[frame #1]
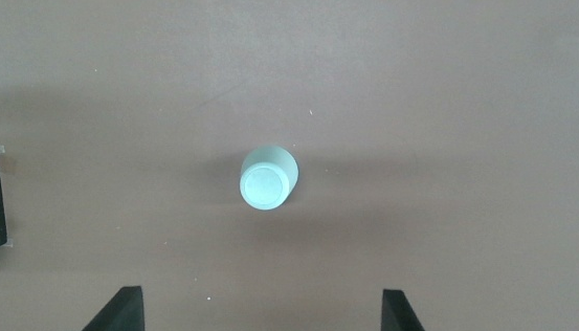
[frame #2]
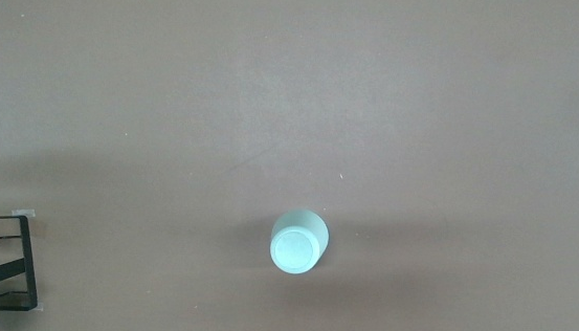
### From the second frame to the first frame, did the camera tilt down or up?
Down

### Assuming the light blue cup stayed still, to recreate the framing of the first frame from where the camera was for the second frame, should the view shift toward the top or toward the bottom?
Toward the bottom

